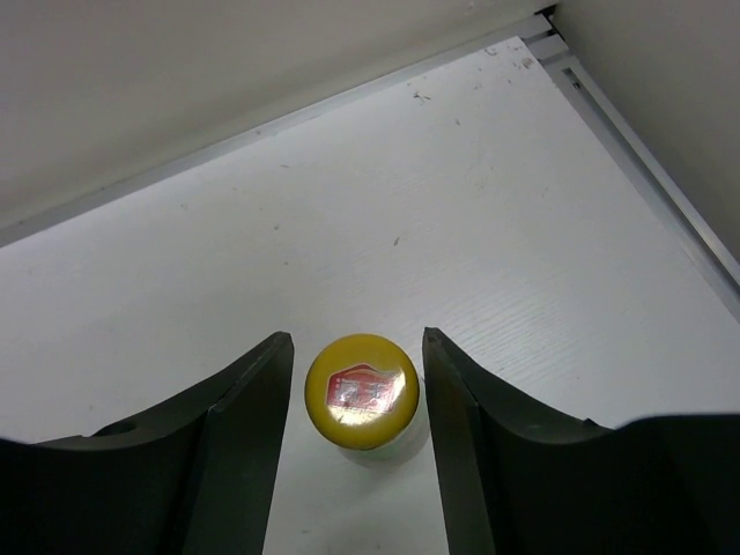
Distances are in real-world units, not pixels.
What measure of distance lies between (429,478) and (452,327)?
102 millimetres

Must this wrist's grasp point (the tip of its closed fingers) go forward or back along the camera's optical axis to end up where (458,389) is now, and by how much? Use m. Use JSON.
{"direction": "back", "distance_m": 0.057}

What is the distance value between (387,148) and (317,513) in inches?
11.07

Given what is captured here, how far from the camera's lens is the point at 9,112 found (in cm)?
32.3

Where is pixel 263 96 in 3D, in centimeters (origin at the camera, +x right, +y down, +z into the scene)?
(-9.8, -16.6, 40.6)

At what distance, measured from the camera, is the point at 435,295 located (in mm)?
335

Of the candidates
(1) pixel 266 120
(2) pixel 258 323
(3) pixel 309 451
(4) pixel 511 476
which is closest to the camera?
(4) pixel 511 476

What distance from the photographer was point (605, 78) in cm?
41.2

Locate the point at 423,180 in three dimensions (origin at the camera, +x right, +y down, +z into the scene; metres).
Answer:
(0.042, -0.081, 0.369)

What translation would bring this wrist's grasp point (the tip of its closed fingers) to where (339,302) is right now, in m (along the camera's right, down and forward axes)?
(-0.019, -0.004, 0.190)

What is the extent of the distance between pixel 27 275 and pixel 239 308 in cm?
18.5

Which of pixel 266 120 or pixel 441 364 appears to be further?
pixel 266 120

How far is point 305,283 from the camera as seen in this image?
34.6 centimetres

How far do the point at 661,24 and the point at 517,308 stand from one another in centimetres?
25.6

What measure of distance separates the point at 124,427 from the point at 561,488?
6.7cm

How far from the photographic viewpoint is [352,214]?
0.363 meters

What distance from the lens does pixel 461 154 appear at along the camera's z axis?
14.79 inches

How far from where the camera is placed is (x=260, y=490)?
0.099 m

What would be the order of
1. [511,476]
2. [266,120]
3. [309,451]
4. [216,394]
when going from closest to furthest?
[511,476] → [216,394] → [309,451] → [266,120]

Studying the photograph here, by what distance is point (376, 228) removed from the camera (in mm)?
358

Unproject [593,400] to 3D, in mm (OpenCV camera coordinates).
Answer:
(148, 80, 302)

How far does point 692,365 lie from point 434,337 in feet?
0.879

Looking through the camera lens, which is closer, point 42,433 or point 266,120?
point 42,433

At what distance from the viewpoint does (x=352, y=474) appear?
29.7cm

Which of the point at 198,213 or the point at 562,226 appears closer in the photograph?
the point at 562,226

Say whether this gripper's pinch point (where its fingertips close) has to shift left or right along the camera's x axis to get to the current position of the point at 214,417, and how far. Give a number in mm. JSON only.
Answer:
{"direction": "left", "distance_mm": 22}

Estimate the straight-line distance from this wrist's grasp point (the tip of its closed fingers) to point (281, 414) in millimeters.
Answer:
38
